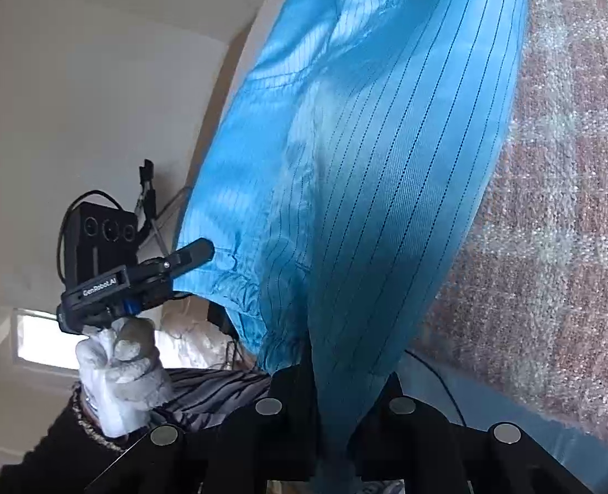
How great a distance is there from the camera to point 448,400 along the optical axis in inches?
4.47

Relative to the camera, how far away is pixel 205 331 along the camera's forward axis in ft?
4.754

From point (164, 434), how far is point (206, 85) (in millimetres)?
2984

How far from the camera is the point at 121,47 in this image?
2162 mm

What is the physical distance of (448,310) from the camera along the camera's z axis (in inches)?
4.59

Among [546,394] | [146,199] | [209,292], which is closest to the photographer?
[546,394]

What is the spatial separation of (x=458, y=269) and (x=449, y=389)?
0.047 meters

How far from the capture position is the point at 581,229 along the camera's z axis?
0.076 m

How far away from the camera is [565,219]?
0.266 feet

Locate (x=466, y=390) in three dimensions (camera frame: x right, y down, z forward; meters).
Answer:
(0.059, 0.053, 0.107)

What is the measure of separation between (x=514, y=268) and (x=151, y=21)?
321.7cm

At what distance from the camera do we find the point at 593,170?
0.073 meters

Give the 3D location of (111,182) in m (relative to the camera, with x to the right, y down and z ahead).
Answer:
(-1.507, -0.500, 2.302)

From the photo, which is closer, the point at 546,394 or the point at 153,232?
the point at 546,394

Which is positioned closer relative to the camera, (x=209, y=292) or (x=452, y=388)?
(x=452, y=388)

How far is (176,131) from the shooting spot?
2.509 meters

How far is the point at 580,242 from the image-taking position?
0.076 metres

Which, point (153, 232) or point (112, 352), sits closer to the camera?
point (112, 352)

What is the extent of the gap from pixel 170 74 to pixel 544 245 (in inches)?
117.49

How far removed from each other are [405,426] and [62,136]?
9.546 ft

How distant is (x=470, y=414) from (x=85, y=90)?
2997 millimetres

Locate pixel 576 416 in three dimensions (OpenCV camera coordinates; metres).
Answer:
(0.080, 0.051, 0.067)

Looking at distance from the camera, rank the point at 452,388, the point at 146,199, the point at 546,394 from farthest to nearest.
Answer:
the point at 146,199 → the point at 452,388 → the point at 546,394
